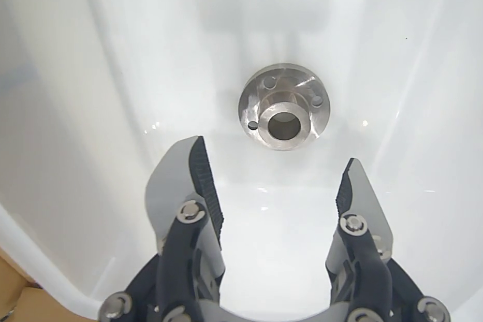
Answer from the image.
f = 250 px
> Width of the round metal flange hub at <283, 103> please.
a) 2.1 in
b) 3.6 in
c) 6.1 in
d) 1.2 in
a
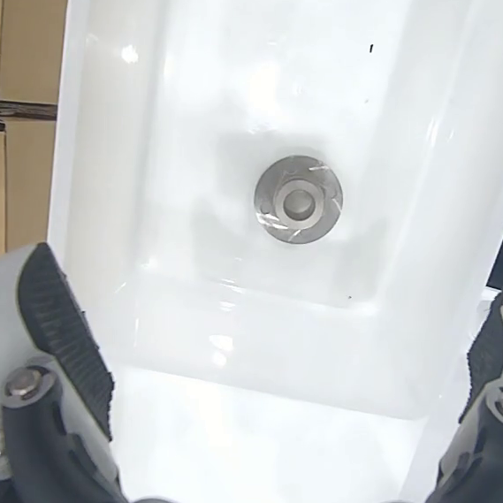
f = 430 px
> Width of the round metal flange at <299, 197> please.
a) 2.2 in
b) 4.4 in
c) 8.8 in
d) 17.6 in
a
